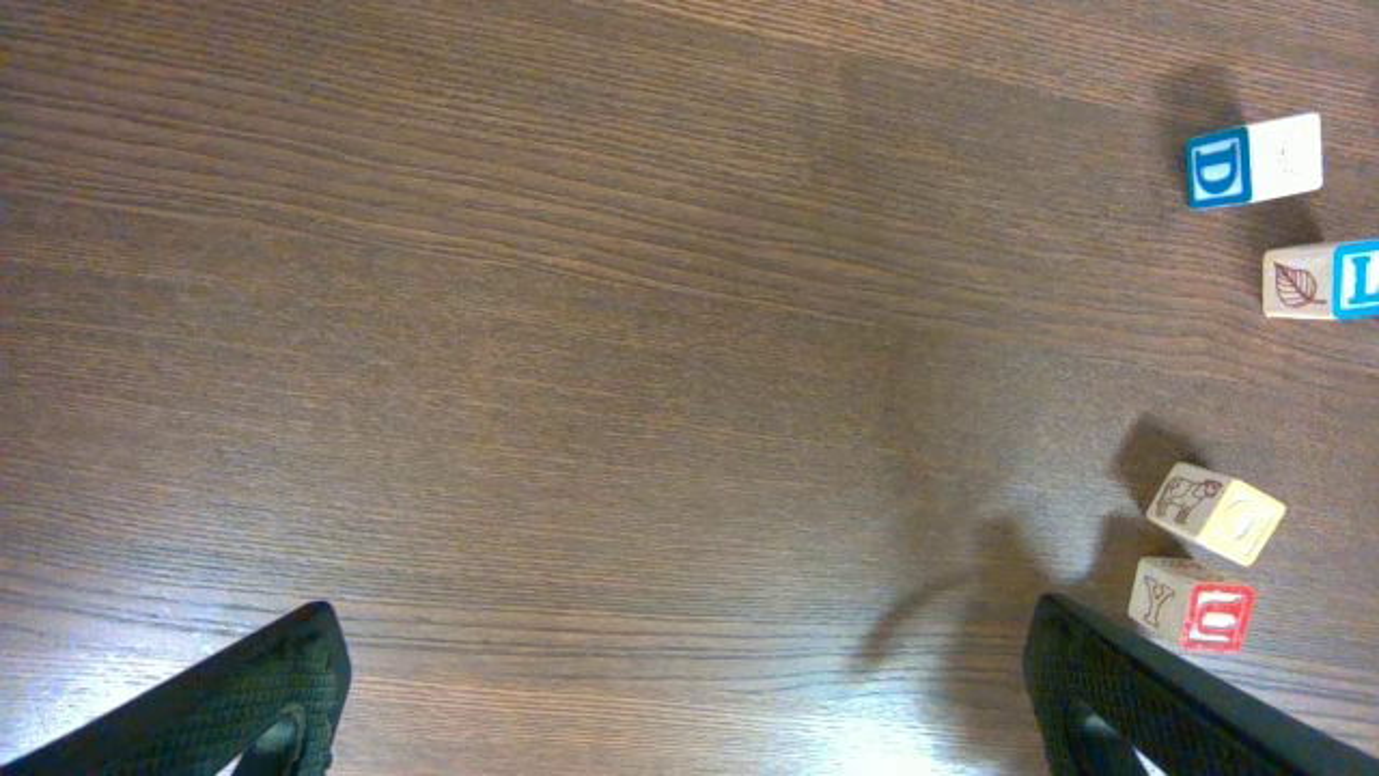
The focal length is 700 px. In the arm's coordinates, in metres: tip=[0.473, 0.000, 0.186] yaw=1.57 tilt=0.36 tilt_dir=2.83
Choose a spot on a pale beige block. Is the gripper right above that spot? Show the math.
Pale beige block: at (1296, 294)
Going straight down, the gripper lands at: (635, 418)
Offset right in the picture: about 0.282 m
Offset up in the picture: about 0.055 m
Picture right, in the arm's axes = (cos(yaw), sin(yaw)) = (cos(1.57), sin(1.57)) = (0.001, 1.000)
Picture up, in the arm's axes = (-sin(yaw), cos(yaw)) = (-1.000, 0.001)
Move = offset right * picture right + offset up * picture up = 0.282 * (0.001, 1.000) + 0.055 * (-1.000, 0.001) = (-0.055, 0.282) m
Target = tip + move = (0.473, 0.000) + (-0.055, 0.282) = (0.418, 0.282) m
Distance to move = sqrt((-0.055)^2 + 0.282^2) = 0.287 m
Lined up (within 0.02 m)? 0.287 >= 0.02, so no
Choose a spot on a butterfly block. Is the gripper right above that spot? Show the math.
Butterfly block: at (1209, 507)
Going straight down, the gripper lands at: (635, 418)
Offset right in the picture: about 0.241 m
Offset up in the picture: about -0.035 m
Picture right, in the arm's axes = (cos(yaw), sin(yaw)) = (cos(1.57), sin(1.57)) = (0.001, 1.000)
Picture up, in the arm's axes = (-sin(yaw), cos(yaw)) = (-1.000, 0.001)
Move = offset right * picture right + offset up * picture up = 0.241 * (0.001, 1.000) + (-0.035) * (-1.000, 0.001) = (0.035, 0.241) m
Target = tip + move = (0.473, 0.000) + (0.035, 0.241) = (0.508, 0.241) m
Distance to move = sqrt(0.035^2 + 0.241^2) = 0.244 m
Lined up (within 0.02 m)? 0.244 >= 0.02, so no
